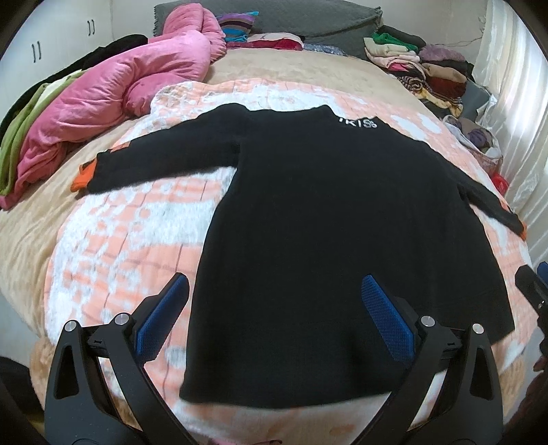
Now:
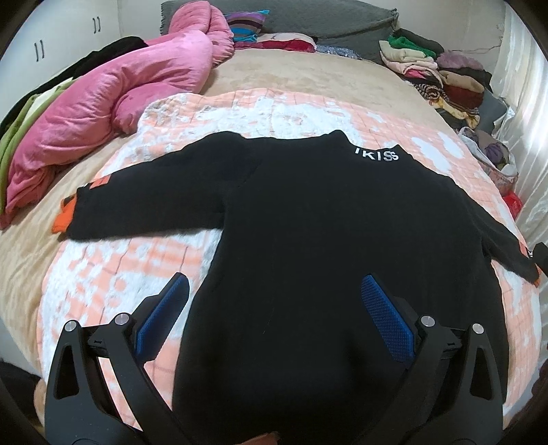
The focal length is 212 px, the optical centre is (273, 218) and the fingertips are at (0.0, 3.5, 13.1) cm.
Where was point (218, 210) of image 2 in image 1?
[233, 152]
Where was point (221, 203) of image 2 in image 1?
[235, 147]
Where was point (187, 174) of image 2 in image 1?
[203, 133]
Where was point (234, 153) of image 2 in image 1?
[242, 118]
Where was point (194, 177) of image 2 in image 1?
[209, 134]
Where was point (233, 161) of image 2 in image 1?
[241, 123]
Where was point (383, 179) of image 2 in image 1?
[364, 143]
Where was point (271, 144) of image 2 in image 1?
[270, 114]
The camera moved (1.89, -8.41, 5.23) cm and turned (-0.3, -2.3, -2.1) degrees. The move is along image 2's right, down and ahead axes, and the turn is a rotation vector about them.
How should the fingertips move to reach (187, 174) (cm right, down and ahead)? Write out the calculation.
Match in image 1: (203, 133)
Lens distortion: too large to triangulate
Estimated depth ≈ 25.7 cm
Right of the camera ≈ -11.3 cm
Down from the camera ≈ -5.7 cm
From the fingertips = (right, down, depth) - fingertips = (-11.3, -5.7, 25.7) - (0.0, 3.5, 13.1) = (-11.3, -9.2, 12.6) cm
Between the fingers? no
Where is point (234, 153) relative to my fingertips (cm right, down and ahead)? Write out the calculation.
Match in image 1: (242, 118)
Lens distortion: too large to triangulate
Estimated depth ≈ 27.3 cm
Right of the camera ≈ -5.3 cm
Down from the camera ≈ -8.7 cm
From the fingertips = (right, down, depth) - fingertips = (-5.3, -8.7, 27.3) - (0.0, 3.5, 13.1) = (-5.3, -12.2, 14.2) cm
Between the fingers? no
